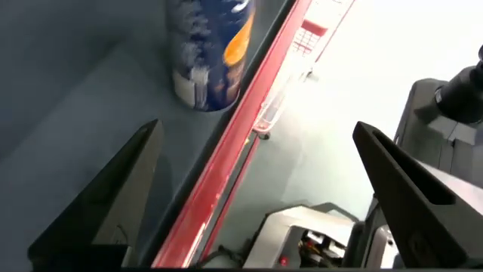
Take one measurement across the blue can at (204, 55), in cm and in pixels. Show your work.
True size ~ 5.6 cm
Opposite edges: (172, 55), (244, 55)
Apparent size = 244 - 172 = 72 px
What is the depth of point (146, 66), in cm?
25.3
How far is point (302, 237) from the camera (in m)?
0.95
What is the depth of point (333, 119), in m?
1.38
